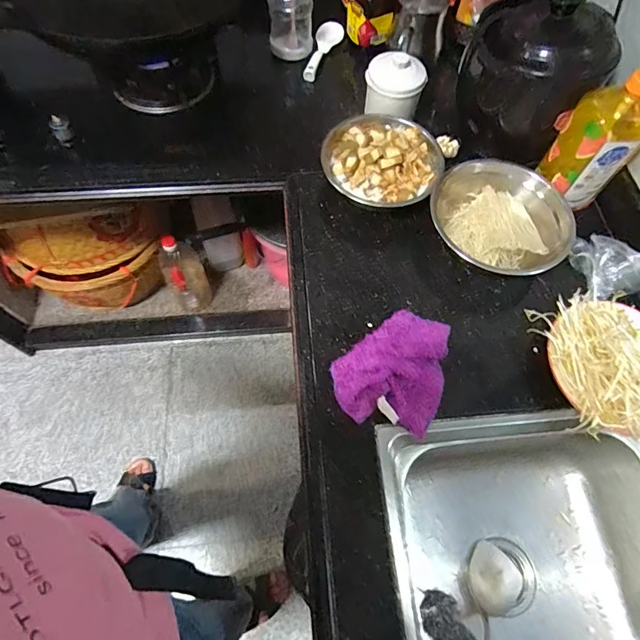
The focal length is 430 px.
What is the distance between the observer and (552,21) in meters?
0.656

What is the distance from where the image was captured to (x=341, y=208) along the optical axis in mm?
757

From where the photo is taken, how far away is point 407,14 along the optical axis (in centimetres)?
83.3

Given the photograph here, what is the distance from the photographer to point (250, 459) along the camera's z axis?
4.236 feet

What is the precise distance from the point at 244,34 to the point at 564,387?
3.346 ft

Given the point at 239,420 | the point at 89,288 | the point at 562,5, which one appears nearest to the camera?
the point at 562,5

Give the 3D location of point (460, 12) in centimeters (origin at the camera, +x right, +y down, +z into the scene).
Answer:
(31.4, -68.7, 92.6)

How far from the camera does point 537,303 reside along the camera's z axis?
688 mm

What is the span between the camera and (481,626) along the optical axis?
688 millimetres

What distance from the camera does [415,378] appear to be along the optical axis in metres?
0.621

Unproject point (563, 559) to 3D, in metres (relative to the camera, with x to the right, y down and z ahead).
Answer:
(0.408, 0.400, 0.733)

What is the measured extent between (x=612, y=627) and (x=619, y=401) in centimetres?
40.6

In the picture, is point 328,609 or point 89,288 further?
point 89,288

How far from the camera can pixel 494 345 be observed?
26.46 inches

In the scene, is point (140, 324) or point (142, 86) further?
point (140, 324)

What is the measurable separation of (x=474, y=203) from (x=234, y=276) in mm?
894

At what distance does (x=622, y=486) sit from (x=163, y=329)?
4.087 feet

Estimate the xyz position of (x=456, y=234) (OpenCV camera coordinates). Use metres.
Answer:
(0.234, -0.146, 0.726)

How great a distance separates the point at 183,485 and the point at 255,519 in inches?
8.94

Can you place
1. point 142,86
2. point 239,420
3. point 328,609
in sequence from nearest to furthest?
point 328,609
point 142,86
point 239,420

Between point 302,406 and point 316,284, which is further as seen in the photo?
point 316,284

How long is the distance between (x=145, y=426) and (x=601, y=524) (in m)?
1.165

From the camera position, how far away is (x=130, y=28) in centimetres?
92.8
